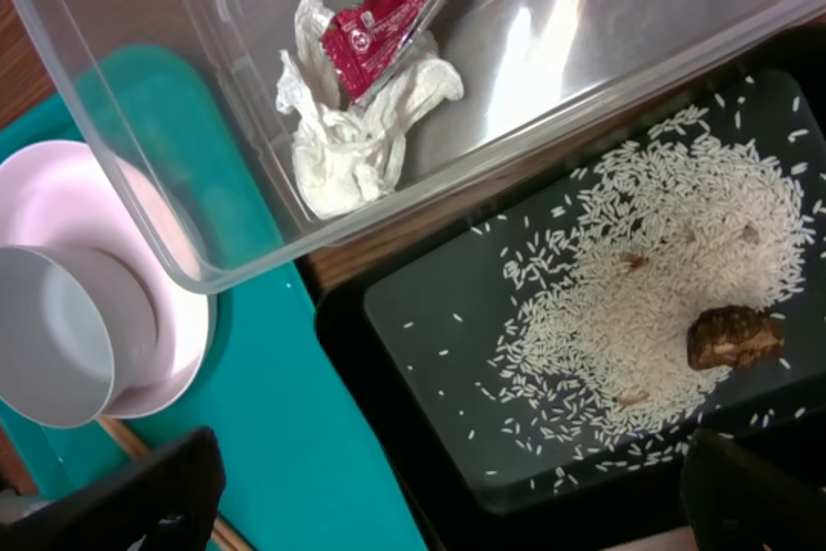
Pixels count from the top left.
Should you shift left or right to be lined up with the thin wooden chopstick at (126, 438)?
Left.
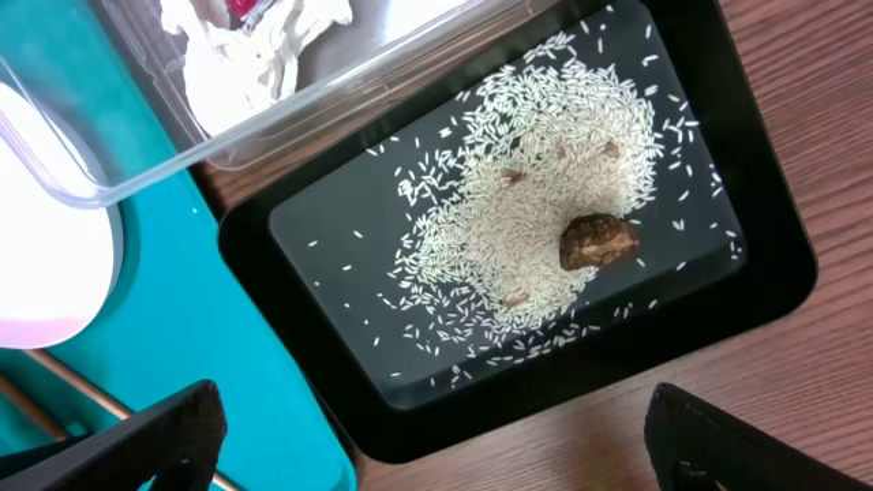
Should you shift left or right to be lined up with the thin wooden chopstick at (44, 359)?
Left.
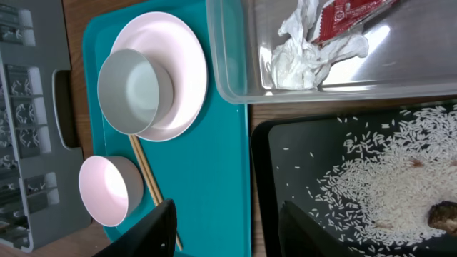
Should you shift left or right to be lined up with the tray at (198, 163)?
Left.
